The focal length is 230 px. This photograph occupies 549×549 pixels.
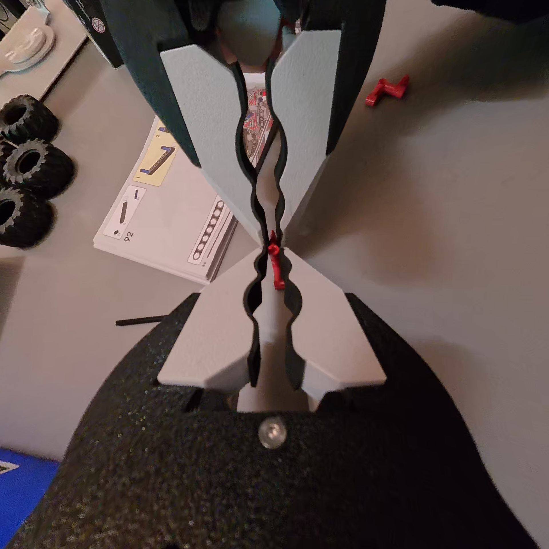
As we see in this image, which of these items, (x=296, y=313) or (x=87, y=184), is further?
(x=87, y=184)

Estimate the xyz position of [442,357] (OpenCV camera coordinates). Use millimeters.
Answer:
(102, 51, 140)

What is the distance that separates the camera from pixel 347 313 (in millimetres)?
87

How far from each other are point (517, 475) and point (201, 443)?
6.83 inches

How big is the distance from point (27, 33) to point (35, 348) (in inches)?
18.25

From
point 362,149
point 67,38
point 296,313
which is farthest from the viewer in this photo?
point 67,38

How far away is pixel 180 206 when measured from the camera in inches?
8.07

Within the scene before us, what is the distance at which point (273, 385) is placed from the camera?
15.4 cm

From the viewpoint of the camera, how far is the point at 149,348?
0.073 meters

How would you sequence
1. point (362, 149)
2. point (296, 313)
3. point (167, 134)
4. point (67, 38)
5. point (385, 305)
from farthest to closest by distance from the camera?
1. point (67, 38)
2. point (167, 134)
3. point (362, 149)
4. point (385, 305)
5. point (296, 313)

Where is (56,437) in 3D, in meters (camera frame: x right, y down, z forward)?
(-0.162, 0.121, 0.171)

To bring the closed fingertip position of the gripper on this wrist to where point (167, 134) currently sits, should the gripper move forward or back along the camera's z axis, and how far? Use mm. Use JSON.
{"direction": "forward", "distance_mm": 76}

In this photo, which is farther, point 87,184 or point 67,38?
point 67,38

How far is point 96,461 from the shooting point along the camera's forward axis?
0.049m

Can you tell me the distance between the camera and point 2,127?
0.811 feet

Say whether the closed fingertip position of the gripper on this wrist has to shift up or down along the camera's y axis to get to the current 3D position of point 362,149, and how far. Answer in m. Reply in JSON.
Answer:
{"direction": "up", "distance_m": 0.088}

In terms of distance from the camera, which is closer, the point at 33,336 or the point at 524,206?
the point at 524,206

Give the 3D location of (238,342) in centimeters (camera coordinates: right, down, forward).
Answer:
(-1.2, 2.2, 7.5)

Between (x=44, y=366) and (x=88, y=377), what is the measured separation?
4.5cm

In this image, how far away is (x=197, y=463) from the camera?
0.149 ft

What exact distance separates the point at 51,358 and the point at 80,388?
4.0 cm

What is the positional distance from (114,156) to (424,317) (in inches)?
12.53

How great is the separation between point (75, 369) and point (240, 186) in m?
0.197

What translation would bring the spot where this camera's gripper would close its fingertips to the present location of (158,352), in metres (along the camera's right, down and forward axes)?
(-0.036, 0.039, -0.081)

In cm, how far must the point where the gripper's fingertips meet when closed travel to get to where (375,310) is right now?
7.8

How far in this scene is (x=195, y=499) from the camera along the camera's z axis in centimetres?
4.1

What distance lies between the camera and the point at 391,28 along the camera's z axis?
218mm
